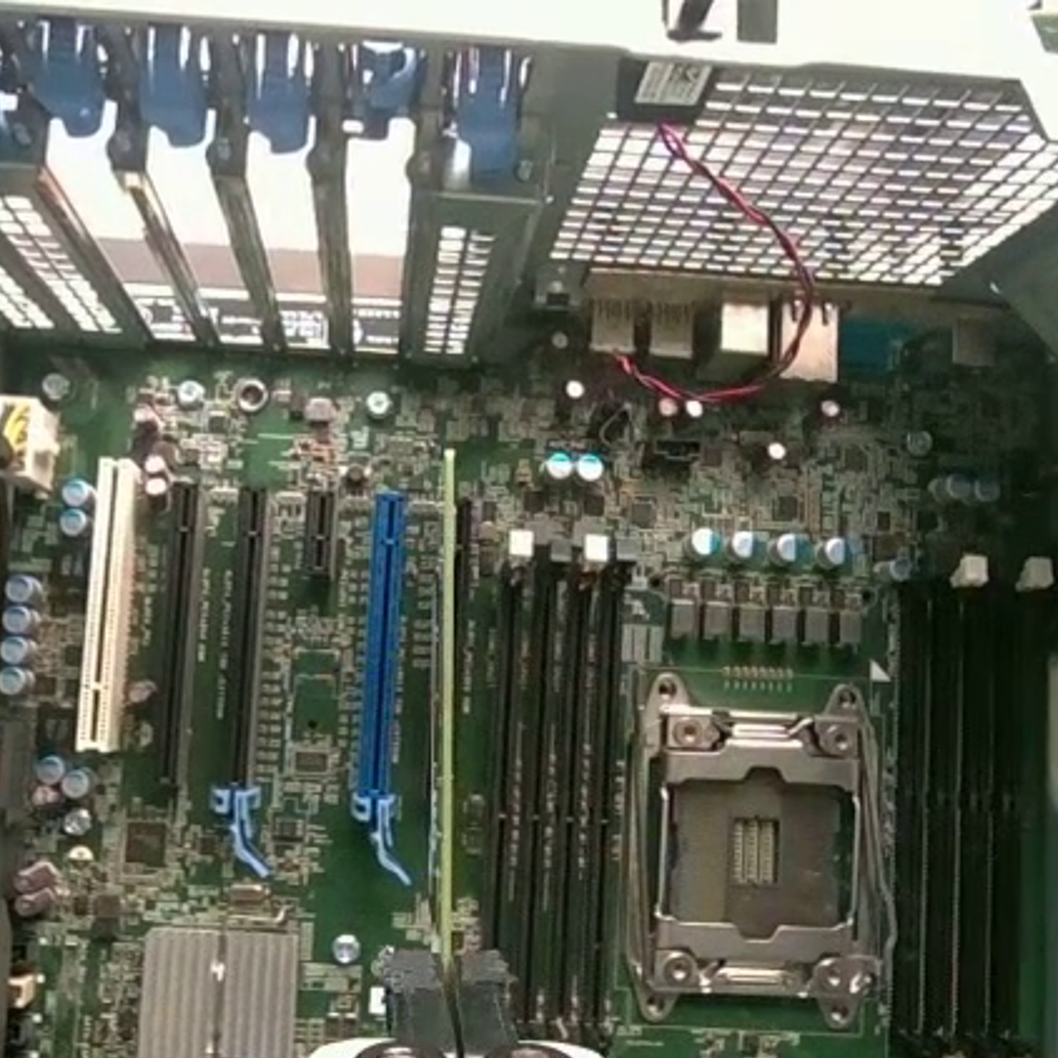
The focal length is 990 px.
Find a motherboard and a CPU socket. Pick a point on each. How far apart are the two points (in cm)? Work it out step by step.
Motherboard: at (535, 663), depth ≈ 30.3 cm
CPU socket: at (758, 828), depth ≈ 29.9 cm
Difference in the image plane ≈ 8.4 cm
Depth difference = 30.3 − 29.9 = 0.4 cm
Straight-line distance = √(difference in the image plane² + depth difference²) = √(8.4² + 0.4²) = 8.4 cm
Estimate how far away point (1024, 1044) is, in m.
0.290
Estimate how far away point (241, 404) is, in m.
0.307
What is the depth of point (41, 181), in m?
0.207
